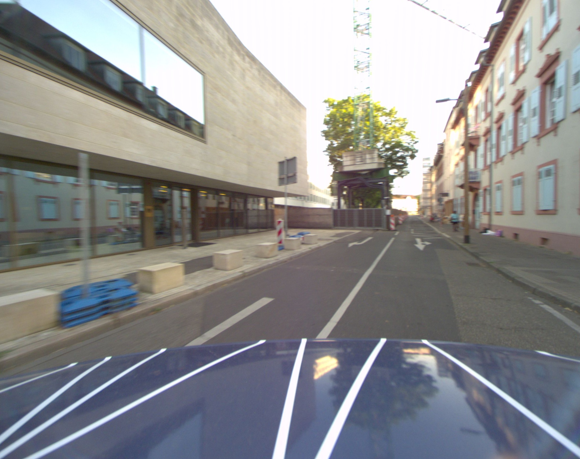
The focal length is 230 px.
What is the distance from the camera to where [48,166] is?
6.98m

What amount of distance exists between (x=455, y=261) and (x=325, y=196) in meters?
68.2

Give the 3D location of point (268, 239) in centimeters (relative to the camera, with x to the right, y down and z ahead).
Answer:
(-125, 62, 1464)

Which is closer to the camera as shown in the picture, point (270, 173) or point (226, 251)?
point (226, 251)

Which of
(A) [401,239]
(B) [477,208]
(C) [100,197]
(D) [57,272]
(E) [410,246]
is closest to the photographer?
(D) [57,272]

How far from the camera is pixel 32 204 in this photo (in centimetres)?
1825

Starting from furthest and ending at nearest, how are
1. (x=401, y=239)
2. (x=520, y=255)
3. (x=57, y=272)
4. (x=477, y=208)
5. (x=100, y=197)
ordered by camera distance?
1. (x=100, y=197)
2. (x=477, y=208)
3. (x=401, y=239)
4. (x=520, y=255)
5. (x=57, y=272)

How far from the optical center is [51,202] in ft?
62.6

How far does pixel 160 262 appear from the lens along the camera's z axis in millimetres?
8193

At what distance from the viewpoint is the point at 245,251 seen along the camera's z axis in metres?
10.4

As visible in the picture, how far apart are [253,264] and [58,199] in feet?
68.3

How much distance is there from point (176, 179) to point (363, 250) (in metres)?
8.35

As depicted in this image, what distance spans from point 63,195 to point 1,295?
19540 mm

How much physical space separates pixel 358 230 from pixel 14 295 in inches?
803

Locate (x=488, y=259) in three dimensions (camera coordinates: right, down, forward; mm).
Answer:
(6737, 1003, 7545)

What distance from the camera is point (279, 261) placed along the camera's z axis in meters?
8.42

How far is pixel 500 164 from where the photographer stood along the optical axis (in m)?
12.8

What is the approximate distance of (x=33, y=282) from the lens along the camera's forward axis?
6097 millimetres

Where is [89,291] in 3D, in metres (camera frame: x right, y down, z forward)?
(-4.32, 1.32, 5.45)

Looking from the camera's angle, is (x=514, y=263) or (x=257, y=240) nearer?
(x=514, y=263)

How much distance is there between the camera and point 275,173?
598 inches

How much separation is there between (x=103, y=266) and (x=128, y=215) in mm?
21122

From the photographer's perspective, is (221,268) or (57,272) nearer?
(221,268)
